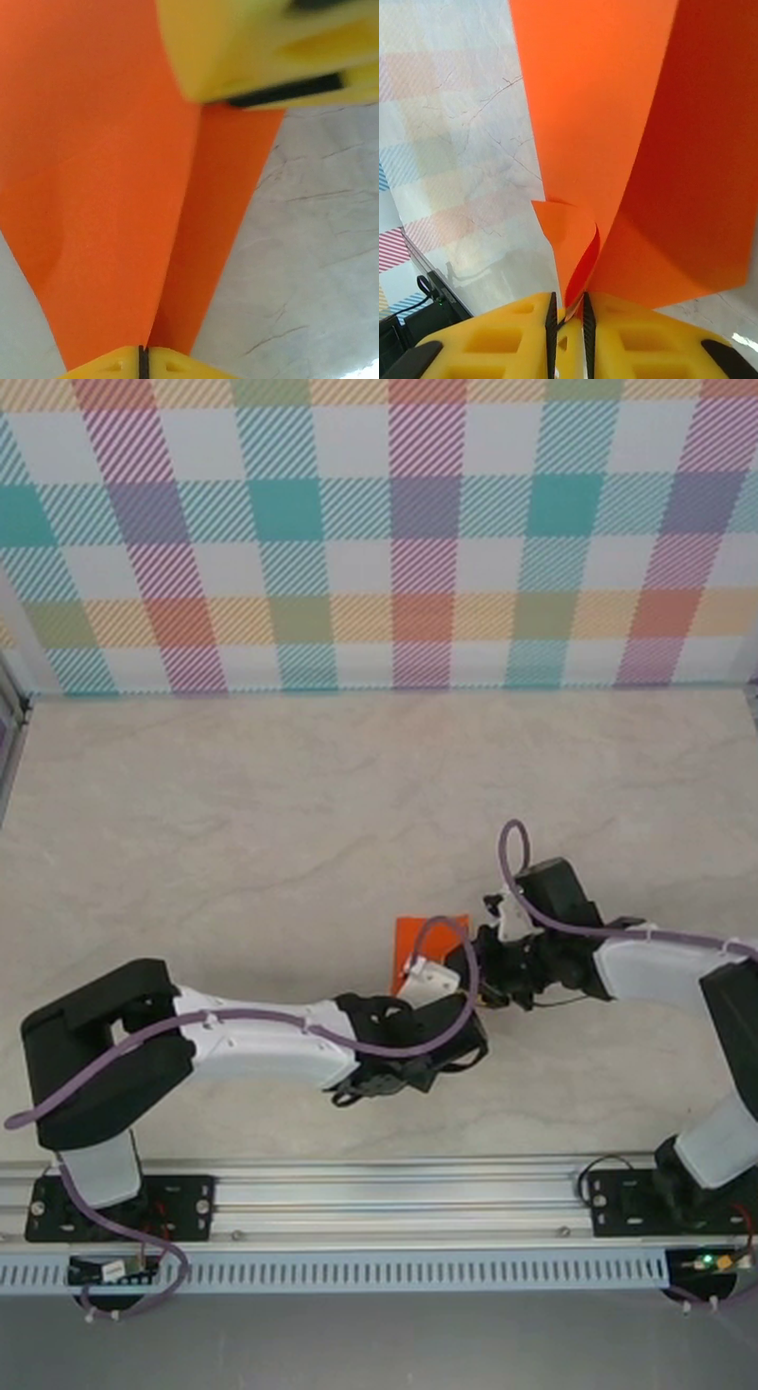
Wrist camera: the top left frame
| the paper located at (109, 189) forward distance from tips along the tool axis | 3.4 centimeters. |
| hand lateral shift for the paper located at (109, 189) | Left 1.0 centimeters. |
